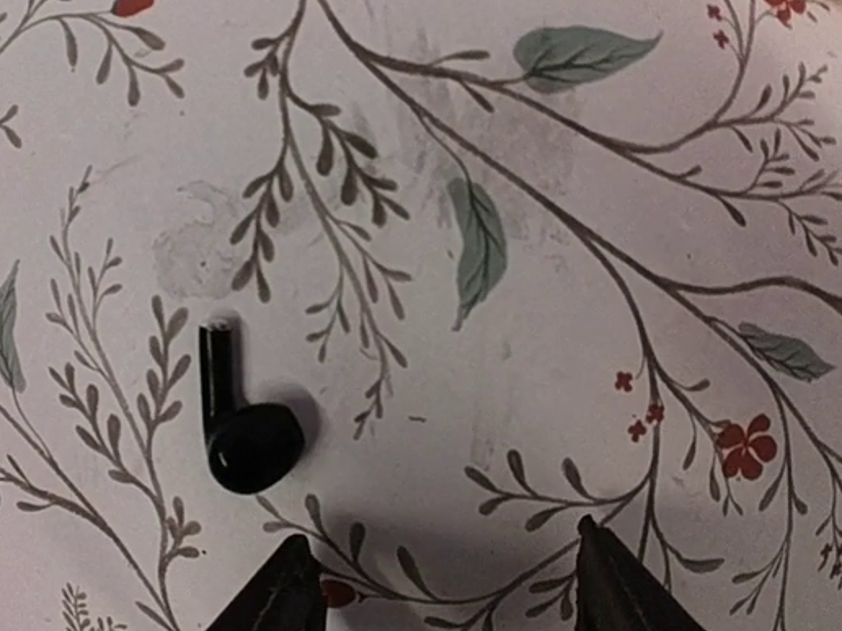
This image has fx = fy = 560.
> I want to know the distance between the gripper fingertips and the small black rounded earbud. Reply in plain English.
Looks like 4.1 centimeters.
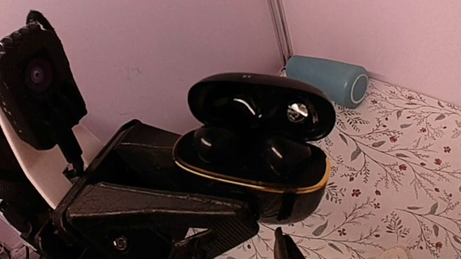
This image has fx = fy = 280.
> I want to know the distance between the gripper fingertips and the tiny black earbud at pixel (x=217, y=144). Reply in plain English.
Looks like 4.1 centimeters.
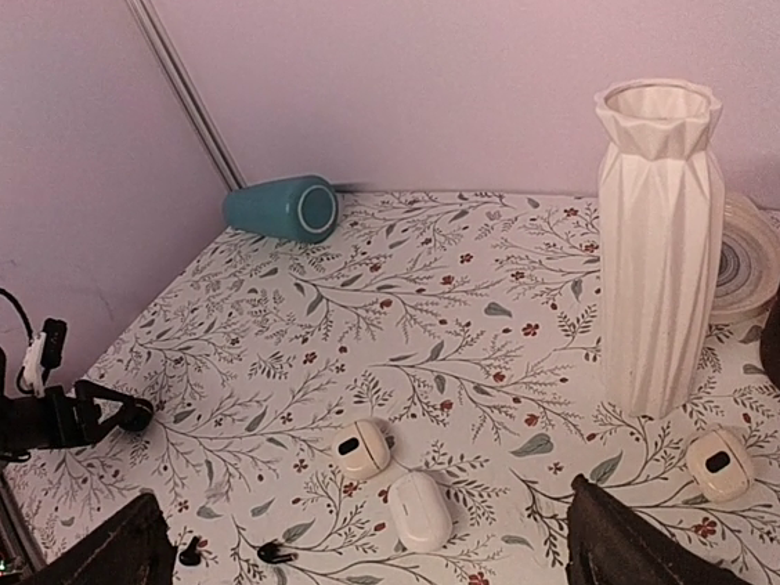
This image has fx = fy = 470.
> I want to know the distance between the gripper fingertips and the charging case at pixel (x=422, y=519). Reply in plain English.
Looks like 24.2 centimeters.
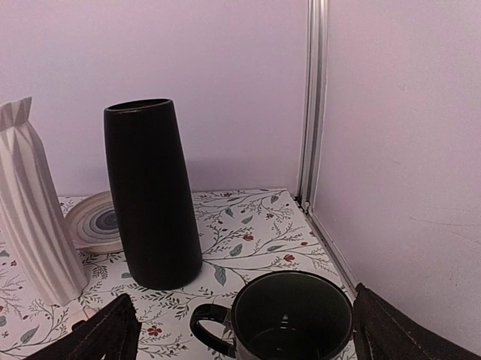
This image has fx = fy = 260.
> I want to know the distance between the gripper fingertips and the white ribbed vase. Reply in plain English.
Looks like 23.7 centimeters.
